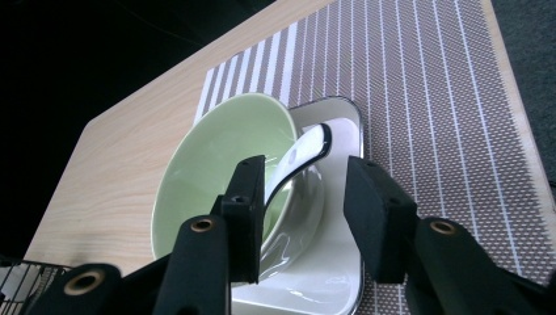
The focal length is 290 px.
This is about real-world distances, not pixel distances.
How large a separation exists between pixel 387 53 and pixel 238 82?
17.8 cm

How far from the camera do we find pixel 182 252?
0.06 meters

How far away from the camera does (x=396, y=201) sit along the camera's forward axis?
74 millimetres

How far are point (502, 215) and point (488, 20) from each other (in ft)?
0.41

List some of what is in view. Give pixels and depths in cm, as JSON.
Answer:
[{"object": "white square tray", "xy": [341, 276], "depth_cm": 16.6}, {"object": "pale green bowl", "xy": [217, 163], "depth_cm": 22.3}, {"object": "white spoon", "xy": [298, 163], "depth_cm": 10.6}]

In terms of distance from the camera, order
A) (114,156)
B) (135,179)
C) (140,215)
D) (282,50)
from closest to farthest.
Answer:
(282,50) < (140,215) < (135,179) < (114,156)

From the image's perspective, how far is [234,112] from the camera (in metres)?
0.20

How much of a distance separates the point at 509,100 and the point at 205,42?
5.464 feet

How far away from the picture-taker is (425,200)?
15.9 cm

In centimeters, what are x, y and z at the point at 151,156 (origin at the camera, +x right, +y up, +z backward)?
(-17.7, 0.1, -40.0)

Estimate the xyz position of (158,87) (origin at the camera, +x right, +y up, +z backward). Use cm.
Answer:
(-21.2, 12.4, -50.3)

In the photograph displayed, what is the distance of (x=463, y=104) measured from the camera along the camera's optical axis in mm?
168

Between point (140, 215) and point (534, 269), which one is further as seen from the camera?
point (140, 215)

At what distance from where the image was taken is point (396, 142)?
18.4 centimetres

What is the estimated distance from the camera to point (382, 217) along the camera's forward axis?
74 mm

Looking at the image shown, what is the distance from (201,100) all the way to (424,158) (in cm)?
29.0

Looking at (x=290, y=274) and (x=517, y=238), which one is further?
(x=290, y=274)

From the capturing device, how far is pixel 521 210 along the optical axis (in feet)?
0.43
